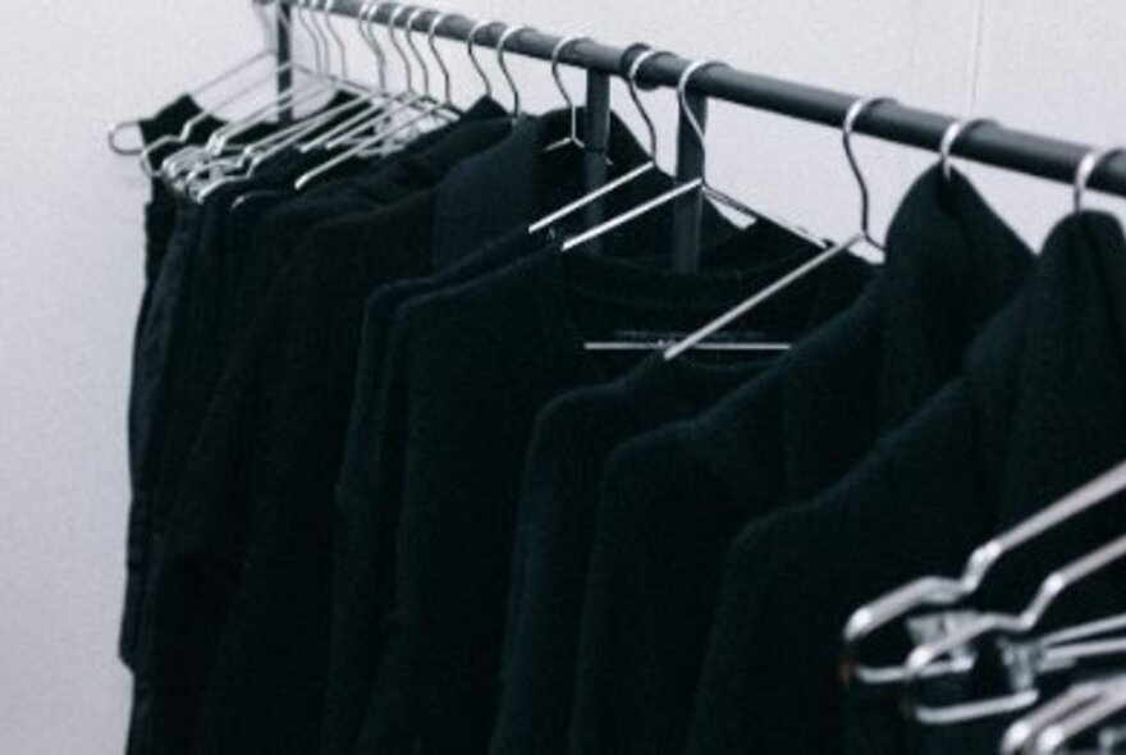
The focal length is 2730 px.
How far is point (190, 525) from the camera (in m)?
2.478
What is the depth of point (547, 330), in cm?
210.2
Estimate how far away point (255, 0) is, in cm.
323.0
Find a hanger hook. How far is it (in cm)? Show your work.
Position in the image: (855, 164)
Edge pixels: (857, 100), (868, 242)
Apparent size = √((868 − 857)² + (242 − 100)²) = 142 px
Actual size ≈ 10.0 cm
Depth = focal length × actual size ÷ apparent size = 2730 × 10.0 ÷ 142 = 192.3 cm
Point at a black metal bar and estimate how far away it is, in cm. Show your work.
Position in the image: (692, 198)
Edge pixels: (685, 271), (694, 92)
Apparent size = √((694 − 685)² + (271 − 92)²) = 179 px
Actual size ≈ 14.7 cm
Depth = focal length × actual size ÷ apparent size = 2730 × 14.7 ÷ 179 = 224.2 cm
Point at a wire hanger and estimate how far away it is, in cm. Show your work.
Position in the image: (810, 264)
Edge pixels: (672, 358), (892, 100)
Apparent size = √((892 − 672)² + (358 − 100)²) = 339 px
Actual size ≈ 25.5 cm
Depth = focal length × actual size ÷ apparent size = 2730 × 25.5 ÷ 339 = 205.4 cm
